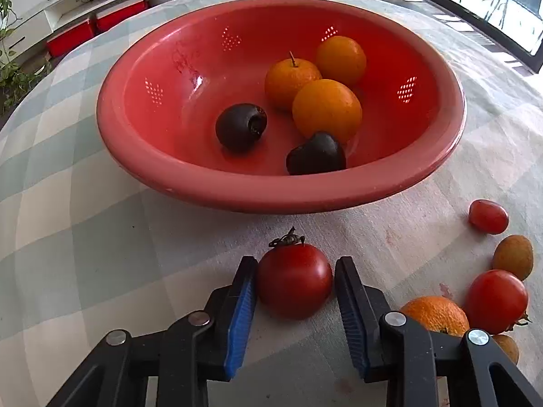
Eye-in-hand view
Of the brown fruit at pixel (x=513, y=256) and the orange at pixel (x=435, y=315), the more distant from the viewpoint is the brown fruit.
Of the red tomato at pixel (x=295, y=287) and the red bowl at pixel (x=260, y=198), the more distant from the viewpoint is the red tomato.
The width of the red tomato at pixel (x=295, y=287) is 3.1 centimetres.
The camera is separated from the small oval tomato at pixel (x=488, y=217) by 13.3 centimetres.
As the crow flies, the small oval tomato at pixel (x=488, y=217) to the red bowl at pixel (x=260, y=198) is 13.2 centimetres.
